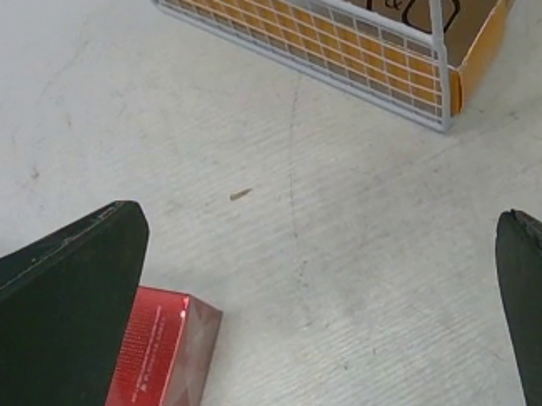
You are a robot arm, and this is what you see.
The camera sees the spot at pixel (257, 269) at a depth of 33 centimeters.
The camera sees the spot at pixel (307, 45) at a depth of 34 centimeters.
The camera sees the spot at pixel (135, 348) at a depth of 29 centimeters.
